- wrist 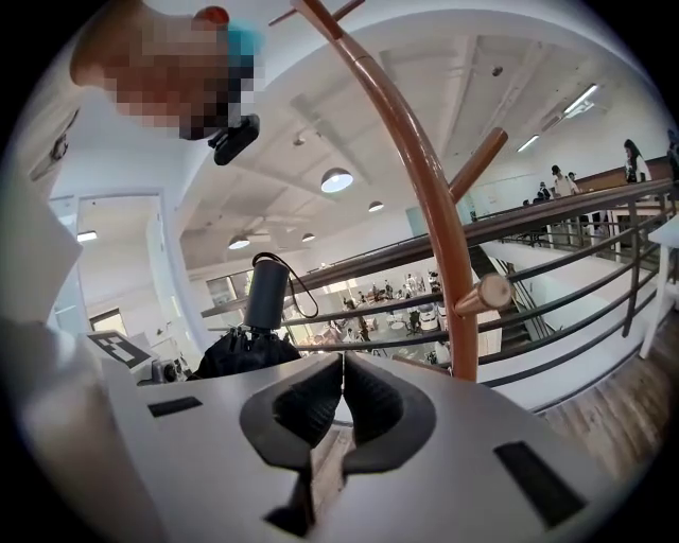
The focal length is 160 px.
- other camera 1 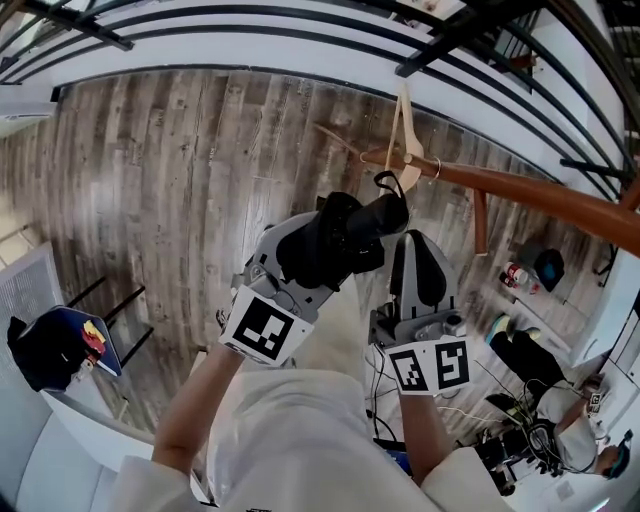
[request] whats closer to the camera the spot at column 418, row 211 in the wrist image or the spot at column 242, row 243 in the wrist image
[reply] spot at column 242, row 243 in the wrist image
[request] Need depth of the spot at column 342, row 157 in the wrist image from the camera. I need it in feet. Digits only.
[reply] 12.3
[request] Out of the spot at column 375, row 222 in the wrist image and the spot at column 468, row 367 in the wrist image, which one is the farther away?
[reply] spot at column 375, row 222 in the wrist image
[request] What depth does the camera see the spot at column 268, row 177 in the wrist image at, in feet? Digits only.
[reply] 10.9
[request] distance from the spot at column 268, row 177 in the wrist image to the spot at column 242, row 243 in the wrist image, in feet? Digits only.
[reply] 5.8
